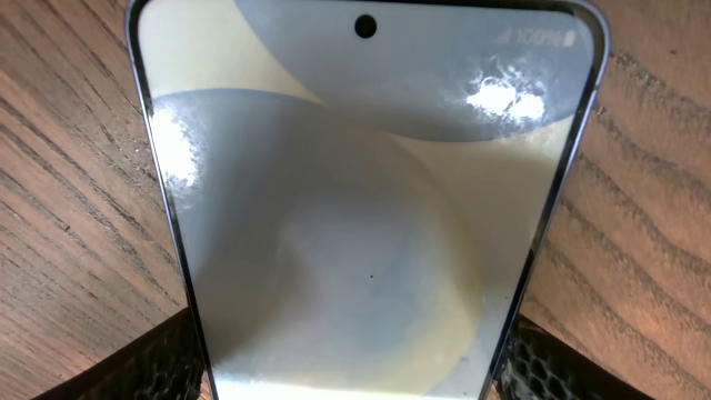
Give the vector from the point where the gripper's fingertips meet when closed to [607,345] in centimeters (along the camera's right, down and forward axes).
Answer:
(7.0, 0.6, 0.3)

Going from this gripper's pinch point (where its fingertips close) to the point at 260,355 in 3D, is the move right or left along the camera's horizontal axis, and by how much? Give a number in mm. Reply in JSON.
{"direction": "left", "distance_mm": 23}

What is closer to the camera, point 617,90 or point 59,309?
point 617,90

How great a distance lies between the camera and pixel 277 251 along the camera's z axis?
0.07 metres

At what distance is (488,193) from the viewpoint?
6.7cm

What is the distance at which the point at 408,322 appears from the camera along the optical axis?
8.2 cm

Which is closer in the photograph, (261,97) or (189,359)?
(261,97)

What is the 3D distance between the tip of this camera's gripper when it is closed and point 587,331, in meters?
0.06

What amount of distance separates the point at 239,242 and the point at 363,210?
2.7 centimetres

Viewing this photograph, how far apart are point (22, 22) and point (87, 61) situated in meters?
0.01

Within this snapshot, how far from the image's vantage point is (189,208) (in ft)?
0.23

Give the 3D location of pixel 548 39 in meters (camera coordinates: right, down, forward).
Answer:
(0.029, -0.025, 0.055)

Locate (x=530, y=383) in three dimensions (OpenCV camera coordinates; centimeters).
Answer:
(3.8, 4.0, 7.8)

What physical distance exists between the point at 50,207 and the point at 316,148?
65mm

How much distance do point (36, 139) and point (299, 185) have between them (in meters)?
0.06

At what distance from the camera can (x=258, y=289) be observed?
0.08m

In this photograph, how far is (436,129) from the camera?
0.06 m

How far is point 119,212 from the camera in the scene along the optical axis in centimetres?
8.1

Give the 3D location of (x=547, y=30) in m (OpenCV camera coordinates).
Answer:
(0.029, -0.026, 0.054)

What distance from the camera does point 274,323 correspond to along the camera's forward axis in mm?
83

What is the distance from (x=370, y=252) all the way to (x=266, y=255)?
22 mm

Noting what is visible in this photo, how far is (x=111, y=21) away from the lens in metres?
0.06

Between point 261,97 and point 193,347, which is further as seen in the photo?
point 193,347

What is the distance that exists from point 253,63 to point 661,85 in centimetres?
7.3
